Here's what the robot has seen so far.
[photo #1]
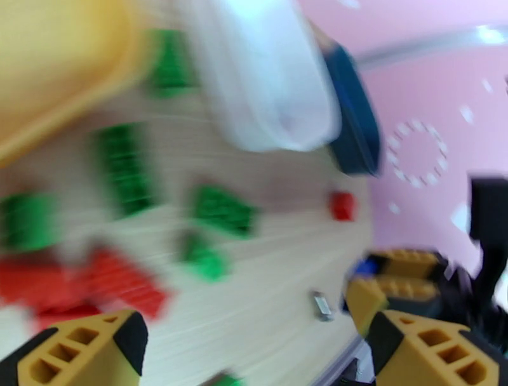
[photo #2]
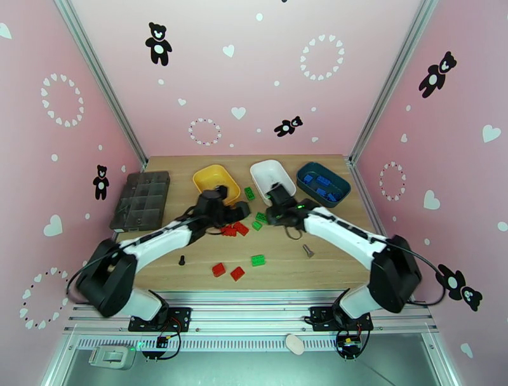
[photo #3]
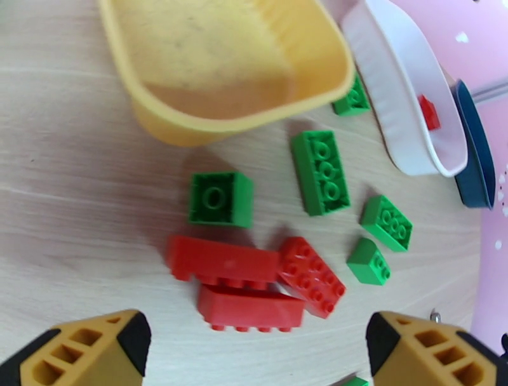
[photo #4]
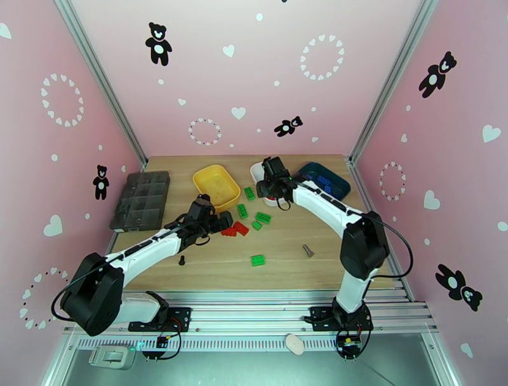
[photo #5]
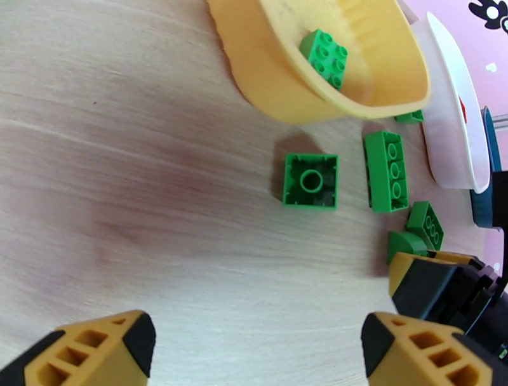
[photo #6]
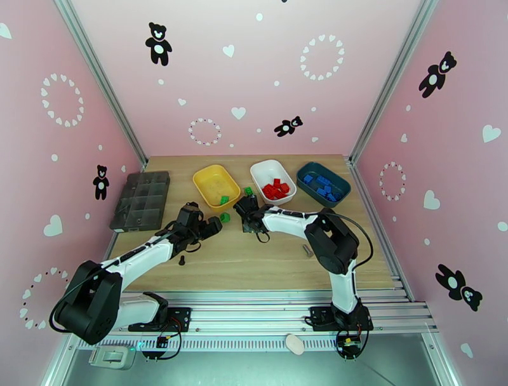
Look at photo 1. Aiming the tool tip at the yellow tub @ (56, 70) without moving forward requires 15.0 centimetres left and 10.8 centimetres up.
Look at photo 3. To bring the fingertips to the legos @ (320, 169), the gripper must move 4.6 centimetres right, 1.3 centimetres up and 12.7 centimetres forward.
